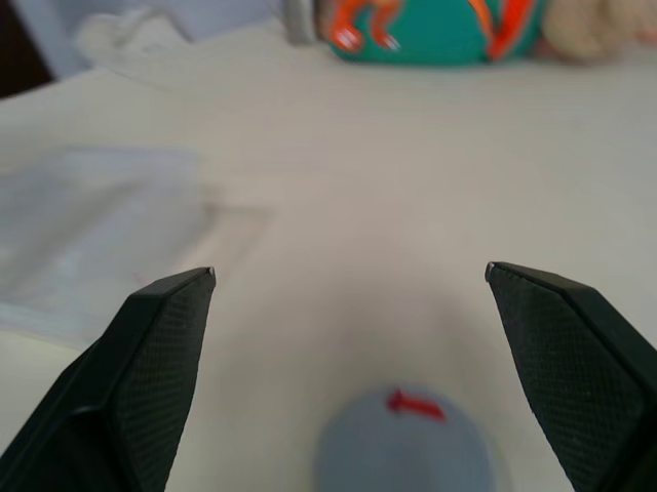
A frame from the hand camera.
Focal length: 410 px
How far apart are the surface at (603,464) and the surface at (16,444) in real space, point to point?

0.085 m

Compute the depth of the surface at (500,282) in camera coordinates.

0.098 m

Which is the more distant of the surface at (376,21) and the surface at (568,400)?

The surface at (376,21)

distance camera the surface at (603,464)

0.062 m

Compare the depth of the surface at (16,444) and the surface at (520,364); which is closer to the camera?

The surface at (16,444)

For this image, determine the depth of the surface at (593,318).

0.067 m

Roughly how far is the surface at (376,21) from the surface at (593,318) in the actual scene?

0.472 m

